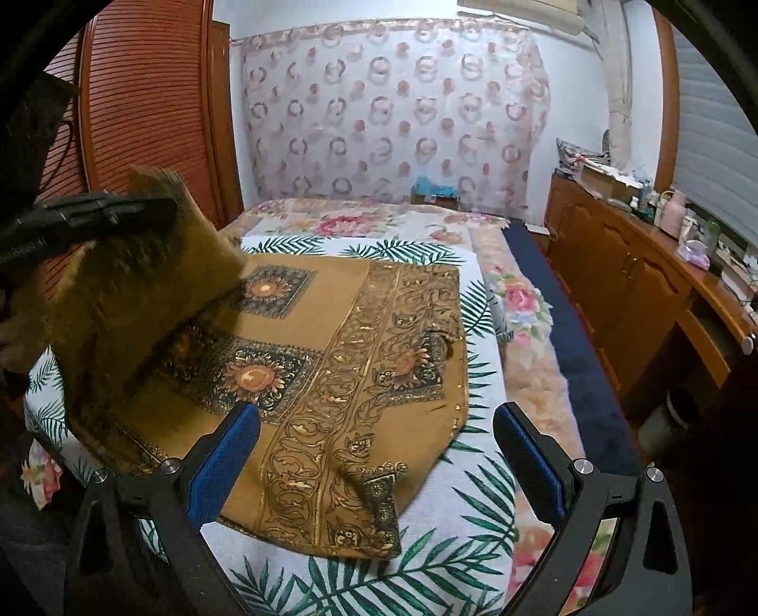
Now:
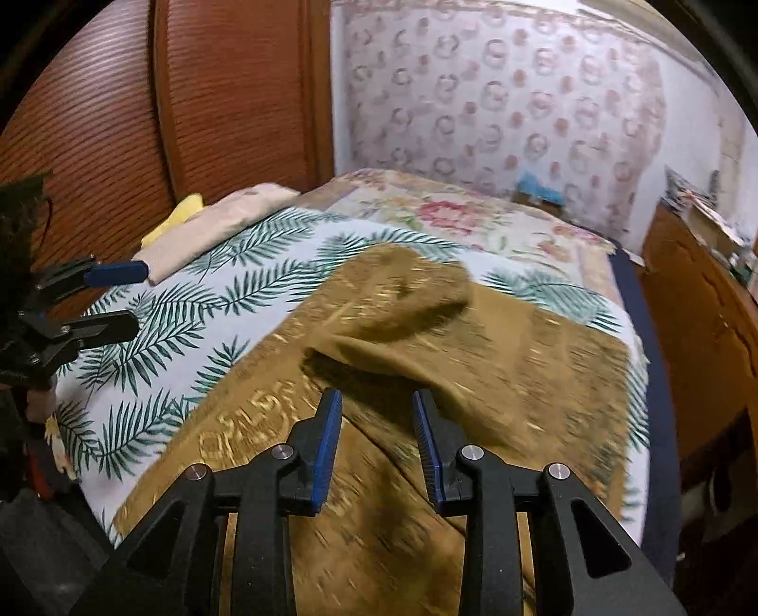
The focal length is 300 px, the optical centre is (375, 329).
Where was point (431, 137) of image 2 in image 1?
[327, 160]
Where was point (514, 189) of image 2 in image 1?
[410, 194]
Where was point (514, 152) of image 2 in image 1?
[406, 159]
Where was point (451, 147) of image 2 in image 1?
[346, 166]
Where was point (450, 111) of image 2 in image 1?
[342, 132]
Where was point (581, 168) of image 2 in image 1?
[471, 160]
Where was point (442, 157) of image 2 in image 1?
[339, 177]
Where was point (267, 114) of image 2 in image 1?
[174, 164]
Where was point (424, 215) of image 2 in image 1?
[323, 232]
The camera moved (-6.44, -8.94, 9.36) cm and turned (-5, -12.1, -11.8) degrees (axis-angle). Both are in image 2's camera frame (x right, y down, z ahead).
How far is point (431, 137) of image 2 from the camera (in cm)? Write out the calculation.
Same point in image 1: (327, 160)
Lens distortion: too large to triangulate
Estimated depth: about 170.9 cm
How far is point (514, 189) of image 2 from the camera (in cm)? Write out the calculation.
Same point in image 1: (410, 194)
Lens distortion: too large to triangulate
Estimated depth: about 167.9 cm
